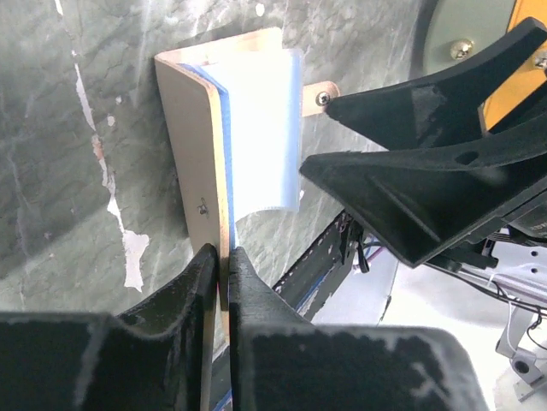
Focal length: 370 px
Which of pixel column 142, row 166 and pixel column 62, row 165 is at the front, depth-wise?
Pixel column 62, row 165 is in front.
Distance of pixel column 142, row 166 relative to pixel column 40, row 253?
I get 57 mm.
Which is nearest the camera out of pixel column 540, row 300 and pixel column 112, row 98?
It's pixel column 112, row 98.
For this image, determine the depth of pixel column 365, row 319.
I'd say 795 mm.
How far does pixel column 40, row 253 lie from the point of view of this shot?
Somewhere near 136 mm.
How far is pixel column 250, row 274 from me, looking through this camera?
It's 109 mm away.
